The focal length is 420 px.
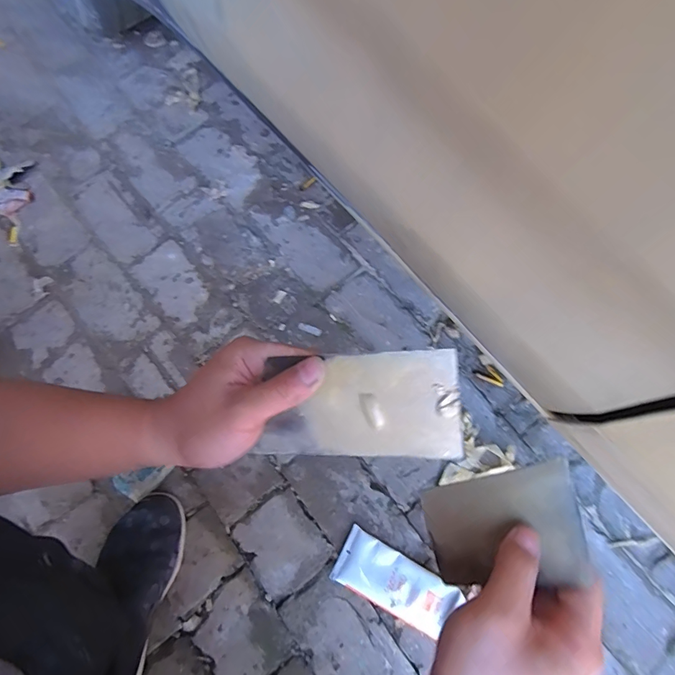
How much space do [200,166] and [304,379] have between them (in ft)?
2.354

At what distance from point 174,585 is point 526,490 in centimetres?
53.4

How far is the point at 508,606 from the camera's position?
237 mm

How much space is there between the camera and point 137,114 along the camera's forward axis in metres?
0.869

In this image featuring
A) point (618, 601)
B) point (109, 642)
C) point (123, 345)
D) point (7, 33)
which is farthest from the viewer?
point (7, 33)

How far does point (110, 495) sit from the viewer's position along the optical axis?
24.79 inches

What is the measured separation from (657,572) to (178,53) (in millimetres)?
1262

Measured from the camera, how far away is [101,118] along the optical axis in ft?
2.872

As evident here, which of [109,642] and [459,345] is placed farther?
[459,345]

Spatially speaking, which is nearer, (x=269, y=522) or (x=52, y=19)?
(x=269, y=522)

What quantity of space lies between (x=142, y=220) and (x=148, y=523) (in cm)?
53.7

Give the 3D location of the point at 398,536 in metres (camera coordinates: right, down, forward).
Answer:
(0.089, 0.292, 0.613)

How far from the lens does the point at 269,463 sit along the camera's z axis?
65.0 cm

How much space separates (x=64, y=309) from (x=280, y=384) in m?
0.647

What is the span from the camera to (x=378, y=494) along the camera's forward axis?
632 mm

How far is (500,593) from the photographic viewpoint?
242 mm

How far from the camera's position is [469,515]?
31.8 centimetres

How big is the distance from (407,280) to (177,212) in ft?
1.497

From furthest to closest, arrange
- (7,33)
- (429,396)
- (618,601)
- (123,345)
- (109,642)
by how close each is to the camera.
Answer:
(7,33)
(123,345)
(618,601)
(109,642)
(429,396)

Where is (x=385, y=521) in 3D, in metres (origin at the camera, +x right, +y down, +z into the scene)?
(0.072, 0.274, 0.620)

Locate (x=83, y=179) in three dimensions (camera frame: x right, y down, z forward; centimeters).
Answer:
(-50.2, -31.2, 82.5)

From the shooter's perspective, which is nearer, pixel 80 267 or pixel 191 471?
pixel 191 471

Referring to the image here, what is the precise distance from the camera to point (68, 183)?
2.705 ft
